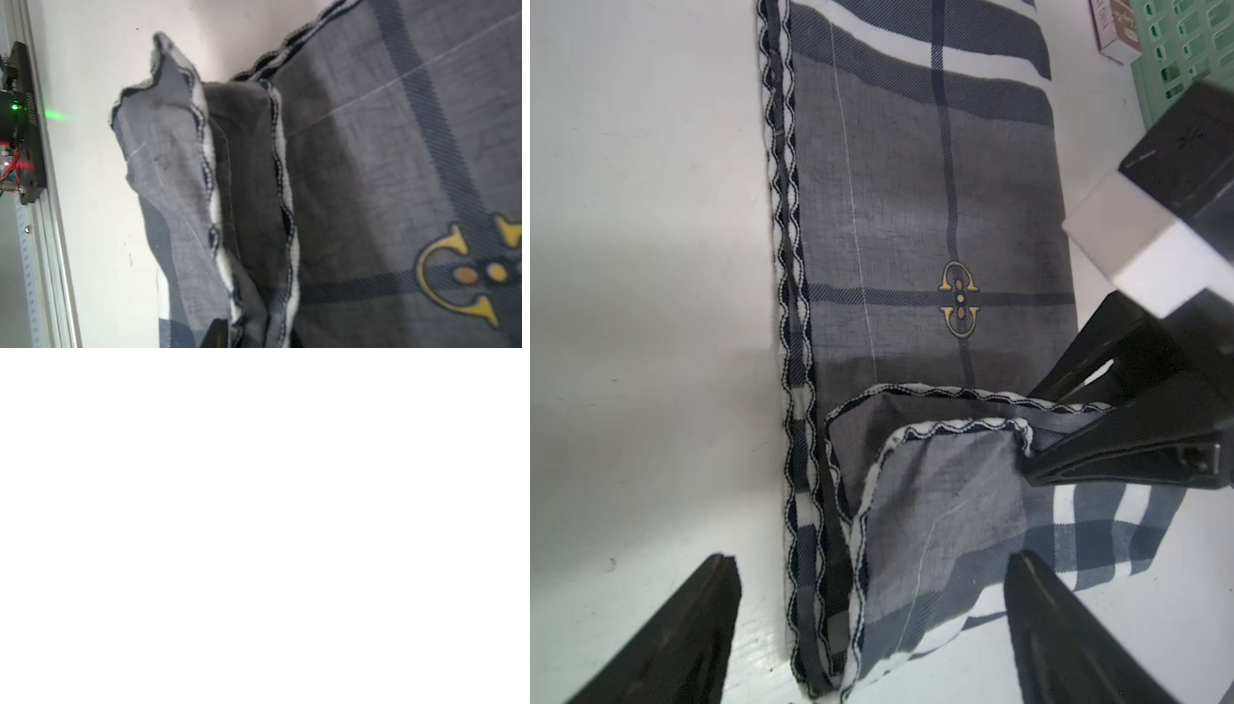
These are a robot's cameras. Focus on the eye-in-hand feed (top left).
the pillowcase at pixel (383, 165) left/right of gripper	right
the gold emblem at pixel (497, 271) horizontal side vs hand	right
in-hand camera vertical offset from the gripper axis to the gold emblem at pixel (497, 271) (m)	0.035 up
